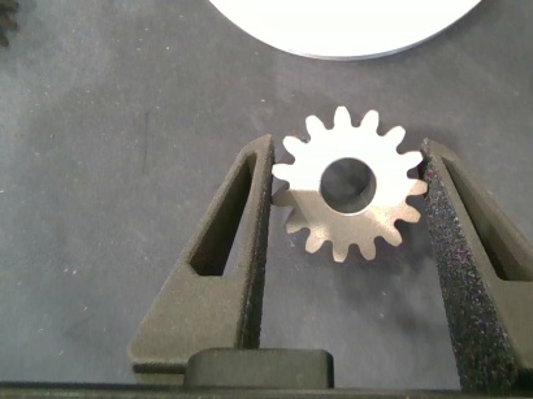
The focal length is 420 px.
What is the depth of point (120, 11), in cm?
16.5
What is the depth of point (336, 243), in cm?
12.3
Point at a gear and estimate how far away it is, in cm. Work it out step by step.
Pixel: (343, 225)
Endpoints: (349, 116), (349, 244)
Size in the image = 244 - 116 = 128 px
Physical size: about 3.8 cm
Depth = focal length * physical size / size in the image = 420 * 3.8 / 128 = 12.5 cm
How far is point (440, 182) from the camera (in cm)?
10.3
